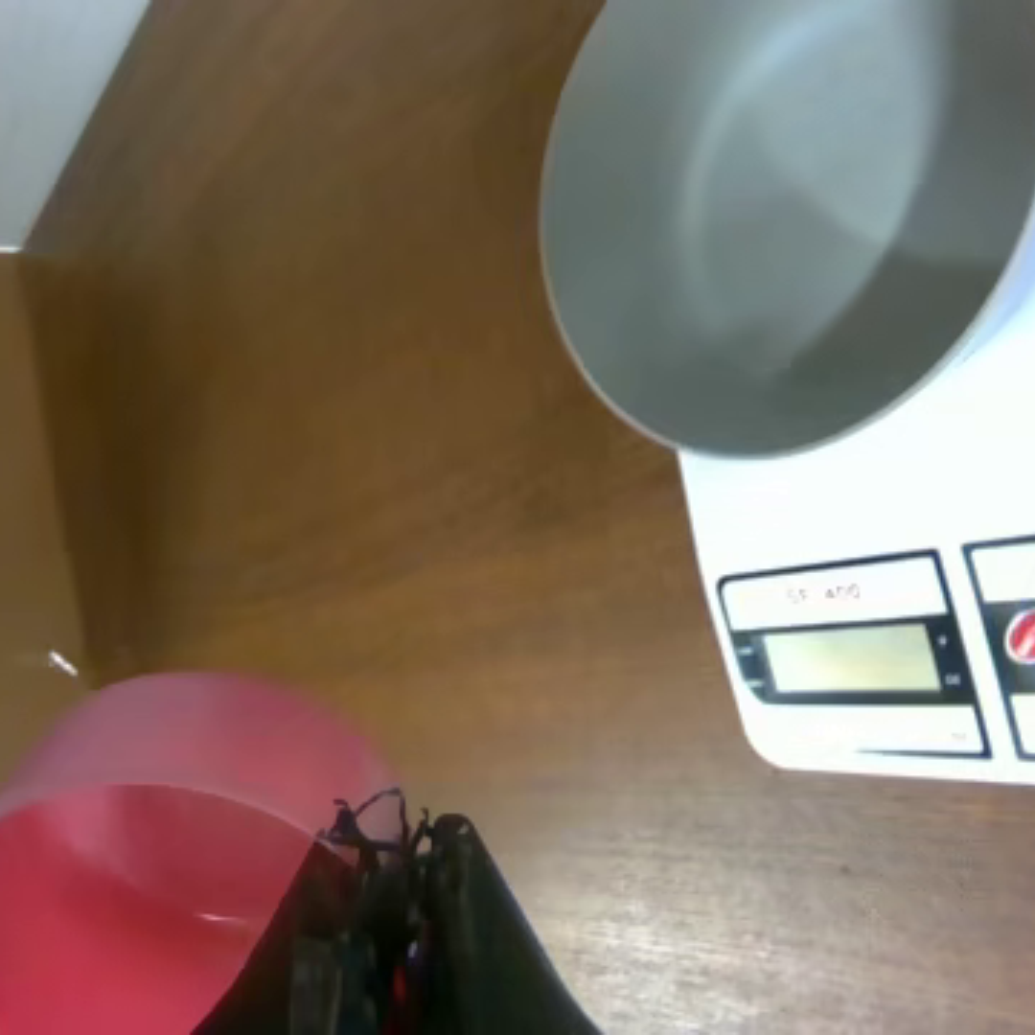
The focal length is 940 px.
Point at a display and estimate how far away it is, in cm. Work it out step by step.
Position in the image: (872, 659)
Opposite edges: (770, 667), (934, 655)
Size in pixels = sqrt((934 - 770)**2 + (667 - 655)**2) = 164 px
Real size ~ 4.6 cm
Depth = focal length * real size / size in pixels = 940 * 4.6 / 164 = 26.4 cm
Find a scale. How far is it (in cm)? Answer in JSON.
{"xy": [1027, 579], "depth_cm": 22.1}
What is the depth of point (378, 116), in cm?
44.3
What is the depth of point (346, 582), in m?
0.510
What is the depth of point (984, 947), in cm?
25.8
